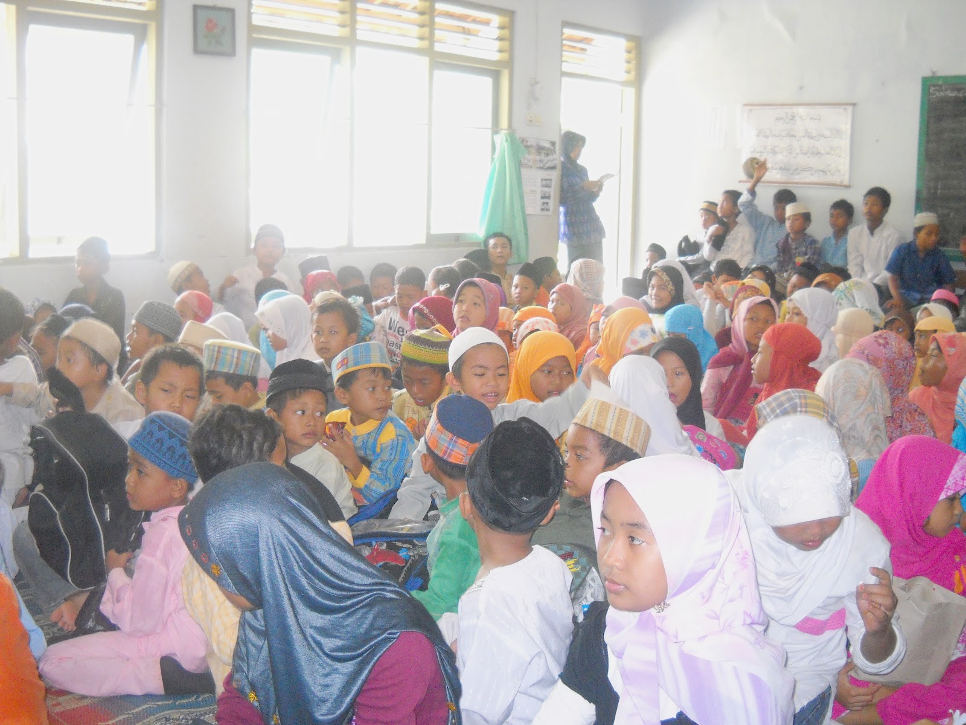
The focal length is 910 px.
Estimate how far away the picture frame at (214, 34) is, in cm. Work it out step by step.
Edge pixels: (214, 6), (214, 55)
Actual size ≈ 33.5 cm
Size in the image = 55 - 6 = 49 px
Distance = focal length · actual size / size in the image = 910 · 33.5 / 49 = 622.1 cm
